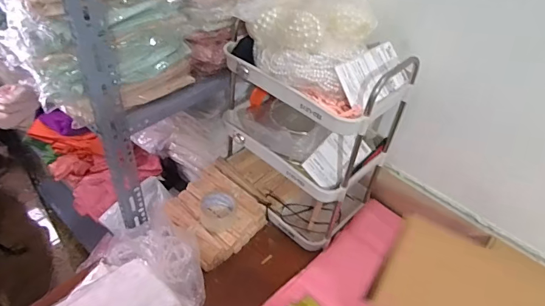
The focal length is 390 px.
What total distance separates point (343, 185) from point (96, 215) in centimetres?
74.1

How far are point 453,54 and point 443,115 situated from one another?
14.1cm

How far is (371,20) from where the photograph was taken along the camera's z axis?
30.11 inches

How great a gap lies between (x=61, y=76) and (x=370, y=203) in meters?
0.780

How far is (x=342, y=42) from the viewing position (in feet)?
2.463

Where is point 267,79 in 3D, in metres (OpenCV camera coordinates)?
(-0.009, -0.150, 0.793)

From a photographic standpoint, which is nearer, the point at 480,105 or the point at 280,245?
the point at 480,105

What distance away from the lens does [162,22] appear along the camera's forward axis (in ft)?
2.399

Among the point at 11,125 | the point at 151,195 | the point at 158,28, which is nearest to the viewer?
the point at 158,28

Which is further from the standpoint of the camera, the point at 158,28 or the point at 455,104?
the point at 455,104

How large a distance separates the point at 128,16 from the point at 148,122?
0.225 meters

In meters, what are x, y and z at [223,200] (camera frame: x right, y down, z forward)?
(-0.122, 0.117, 0.972)

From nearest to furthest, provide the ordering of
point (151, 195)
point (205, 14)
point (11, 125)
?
point (205, 14) < point (151, 195) < point (11, 125)

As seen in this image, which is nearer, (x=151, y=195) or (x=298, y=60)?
(x=298, y=60)

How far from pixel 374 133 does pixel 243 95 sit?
1.386 feet

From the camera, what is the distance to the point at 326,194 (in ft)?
2.759

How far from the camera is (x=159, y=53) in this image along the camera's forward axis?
766mm

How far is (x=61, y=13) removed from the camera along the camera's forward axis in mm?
594

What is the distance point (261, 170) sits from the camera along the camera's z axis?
1.093 metres

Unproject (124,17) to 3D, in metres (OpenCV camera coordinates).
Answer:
(-0.253, -0.232, 0.668)

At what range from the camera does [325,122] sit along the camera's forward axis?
0.727 metres

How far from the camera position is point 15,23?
0.675m

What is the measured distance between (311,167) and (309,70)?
0.711ft
